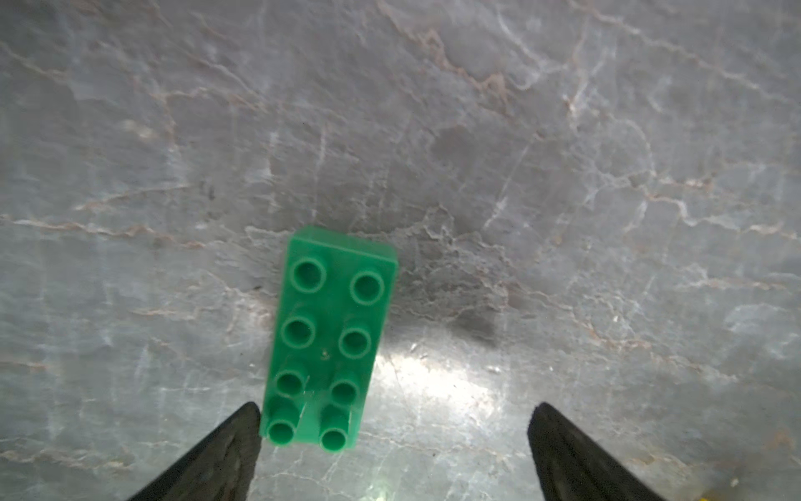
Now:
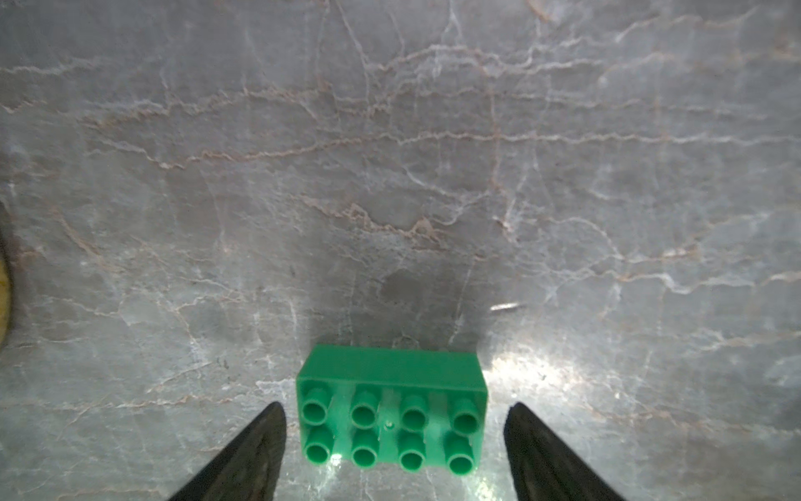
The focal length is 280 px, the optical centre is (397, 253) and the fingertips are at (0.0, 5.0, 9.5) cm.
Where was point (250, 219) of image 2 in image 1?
[305, 3]
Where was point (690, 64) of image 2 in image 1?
[749, 6]
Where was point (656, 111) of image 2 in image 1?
[717, 39]
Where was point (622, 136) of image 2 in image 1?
[687, 52]
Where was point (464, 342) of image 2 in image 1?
[498, 230]
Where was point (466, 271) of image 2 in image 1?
[523, 148]
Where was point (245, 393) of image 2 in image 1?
[226, 239]
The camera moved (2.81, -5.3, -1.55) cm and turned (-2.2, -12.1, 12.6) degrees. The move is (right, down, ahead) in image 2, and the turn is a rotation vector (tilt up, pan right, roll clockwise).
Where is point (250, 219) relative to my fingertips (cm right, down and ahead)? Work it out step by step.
Same point in image 1: (305, 3)
Lens distortion: small
With the camera's turn undone = (305, 3) rotated by (2.2, 12.1, -12.6) degrees = (314, 20)
Shift in y = 20 - 219 = -199 px
Pixels from centre = 20 - 253 = -233 px
Depth = (focal length * move down - pixels from centre * move ahead) / shift = (280 * (-5.3) - (-233) * (-1.55)) / (-199) = (-1484 - 361.15) / (-199) = -1845.15 / (-199) = 9.3 cm
Right of the camera = (x - centre x) * depth / focal length = (250 - 397) * 9.3 / 280 = -4.9 cm
Down from the camera = (y - centre y) * depth / focal length = (219 - 253) * 9.3 / 280 = -1.1 cm
From the fingertips = (right, down, depth) - fingertips = (-4.9, -1.1, 9.3) - (0.0, 5.0, 9.5) = (-4.9, -6.1, -0.2) cm
Between the fingers? no
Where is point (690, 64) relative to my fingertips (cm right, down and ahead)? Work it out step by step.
Same point in image 1: (749, 6)
Lens distortion: small
With the camera's turn undone = (749, 6) rotated by (2.2, 12.1, -12.6) degrees = (882, -224)
Shift in y = -224 - 64 = -288 px
Pixels from centre = -224 - 253 = -477 px
Depth = (focal length * move down - pixels from centre * move ahead) / shift = (280 * (-5.3) - (-477) * (-1.55)) / (-288) = (-1484 - 739.35) / (-288) = -2223.35 / (-288) = 7.7 cm
Right of the camera ~ 8.1 cm
Down from the camera ~ -4.9 cm
From the fingertips = (right, down, depth) - fingertips = (8.1, -4.9, 7.7) - (0.0, 5.0, 9.5) = (8.1, -9.9, -1.8) cm
Between the fingers? no
